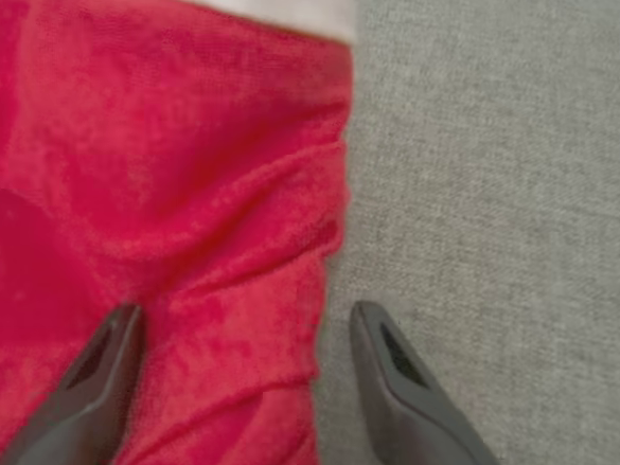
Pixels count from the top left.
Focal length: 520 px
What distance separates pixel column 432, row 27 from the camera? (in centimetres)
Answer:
15.4 centimetres
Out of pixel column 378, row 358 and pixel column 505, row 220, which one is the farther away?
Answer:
Pixel column 505, row 220
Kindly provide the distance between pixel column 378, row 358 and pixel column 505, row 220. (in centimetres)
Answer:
4.7 centimetres
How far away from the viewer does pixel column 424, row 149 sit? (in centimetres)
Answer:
12.6 centimetres
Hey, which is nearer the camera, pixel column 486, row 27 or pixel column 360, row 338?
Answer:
Pixel column 360, row 338
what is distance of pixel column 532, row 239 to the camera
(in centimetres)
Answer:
11.4 centimetres
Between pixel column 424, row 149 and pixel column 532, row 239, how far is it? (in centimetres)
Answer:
3.1 centimetres
